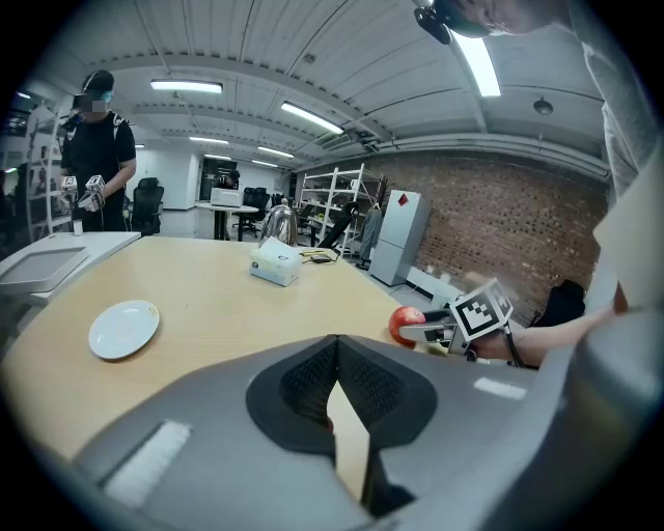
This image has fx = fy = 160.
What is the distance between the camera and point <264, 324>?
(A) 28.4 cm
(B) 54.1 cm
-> A
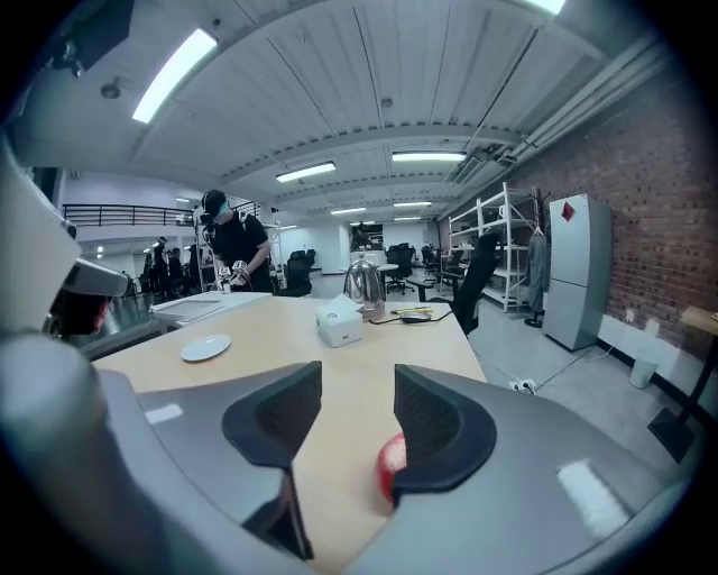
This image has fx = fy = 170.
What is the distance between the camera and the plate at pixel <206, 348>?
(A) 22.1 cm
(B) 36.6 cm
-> B
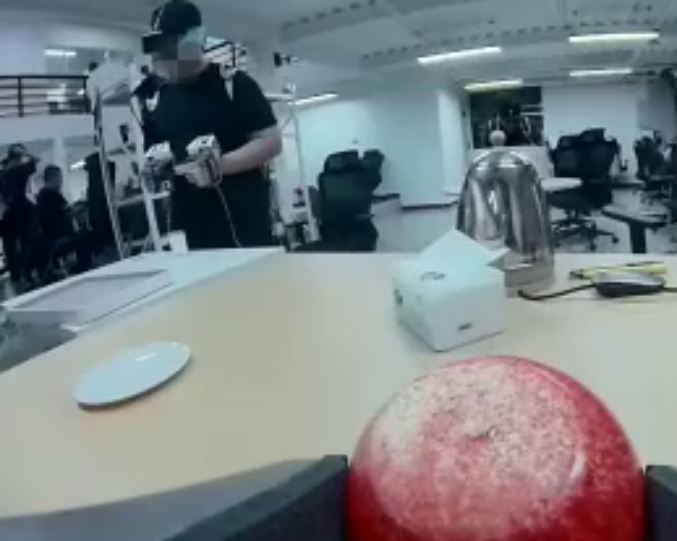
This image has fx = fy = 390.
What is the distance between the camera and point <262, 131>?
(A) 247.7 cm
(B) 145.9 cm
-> B
